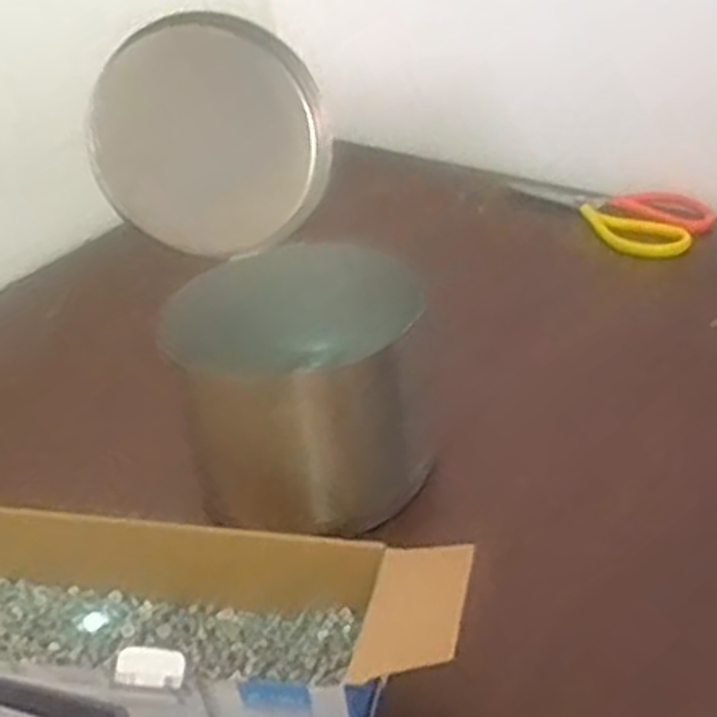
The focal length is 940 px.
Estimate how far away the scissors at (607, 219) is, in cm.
88.4
